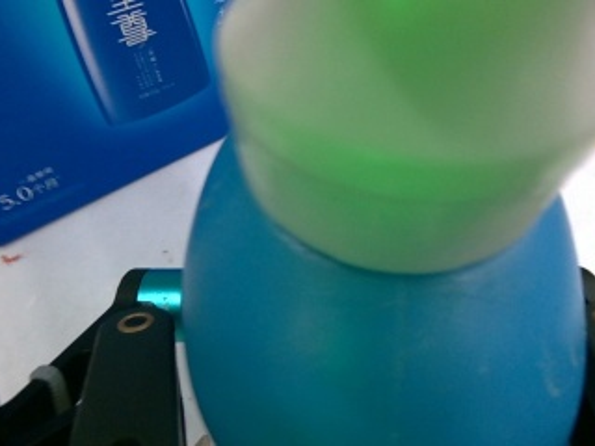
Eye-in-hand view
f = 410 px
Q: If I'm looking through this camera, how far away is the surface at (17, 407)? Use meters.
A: 0.070 meters
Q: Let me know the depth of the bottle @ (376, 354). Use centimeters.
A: 5.9 centimeters
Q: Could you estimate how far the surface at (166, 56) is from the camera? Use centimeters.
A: 23.0 centimeters
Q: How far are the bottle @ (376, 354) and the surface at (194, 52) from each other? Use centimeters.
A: 22.6 centimeters
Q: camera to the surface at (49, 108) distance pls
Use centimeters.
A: 21.1 centimeters
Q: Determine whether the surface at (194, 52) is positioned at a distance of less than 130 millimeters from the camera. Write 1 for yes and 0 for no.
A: 0
